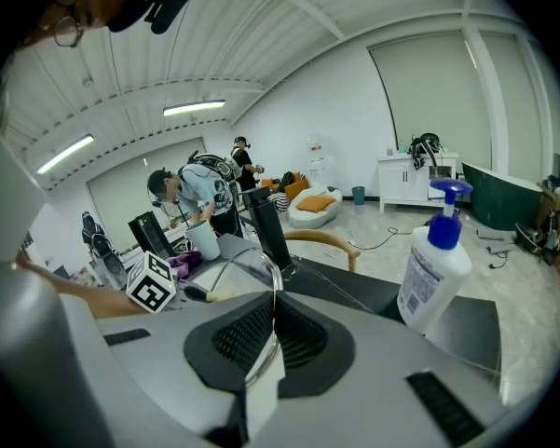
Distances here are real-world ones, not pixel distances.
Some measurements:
Between the point at (354,238) and the point at (250,102), the distance is 12.5 ft.
The depth of the point at (184,115) is 8.0 ft.
Relative to the camera, the point at (354,238) sits at a depth of 5.0 ft.
Depth-wise, of the point at (379,227) and the point at (186,140), the nearer is the point at (379,227).
Seen from the camera, the point at (277,119) lies at a depth of 9.2 ft.
Relative to the camera, the point at (359,295) sits at a depth of 0.6 ft.
